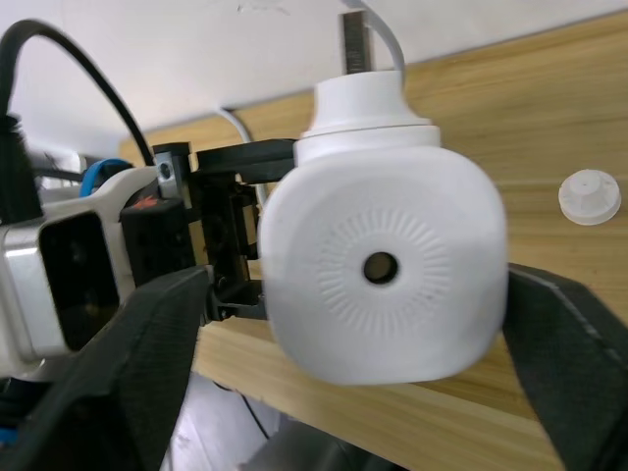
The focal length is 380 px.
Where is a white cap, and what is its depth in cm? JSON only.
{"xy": [589, 195], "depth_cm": 20.3}
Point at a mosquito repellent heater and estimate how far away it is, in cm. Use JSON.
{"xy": [384, 271], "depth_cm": 8.7}
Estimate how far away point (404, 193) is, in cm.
8.0
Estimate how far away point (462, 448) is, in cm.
23.5
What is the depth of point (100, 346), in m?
0.064
